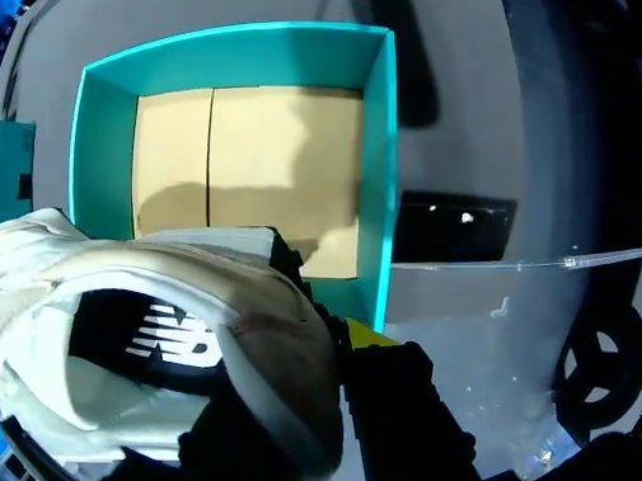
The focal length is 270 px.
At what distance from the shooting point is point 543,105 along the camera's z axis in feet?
1.050

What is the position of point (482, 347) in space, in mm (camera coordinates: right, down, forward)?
(307, 214, 423)

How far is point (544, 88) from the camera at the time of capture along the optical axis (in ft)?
1.022

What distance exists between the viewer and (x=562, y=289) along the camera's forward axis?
40.4 cm

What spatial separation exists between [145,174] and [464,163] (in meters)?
0.490

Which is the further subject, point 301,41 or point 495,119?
point 495,119

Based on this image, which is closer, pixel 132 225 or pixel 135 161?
pixel 135 161

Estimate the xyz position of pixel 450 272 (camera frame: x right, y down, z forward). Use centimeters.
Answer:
(20.2, 5.3, 38.6)

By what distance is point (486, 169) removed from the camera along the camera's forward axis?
1.151 ft

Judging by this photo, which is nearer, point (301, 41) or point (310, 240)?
point (301, 41)

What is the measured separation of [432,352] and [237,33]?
538 mm

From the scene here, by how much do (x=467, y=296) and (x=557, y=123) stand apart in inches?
15.09

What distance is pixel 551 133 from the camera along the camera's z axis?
0.331m

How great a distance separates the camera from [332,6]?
0.295m

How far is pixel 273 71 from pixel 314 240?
0.230m

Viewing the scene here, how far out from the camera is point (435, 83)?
1.058 ft

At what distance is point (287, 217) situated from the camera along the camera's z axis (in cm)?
36.2
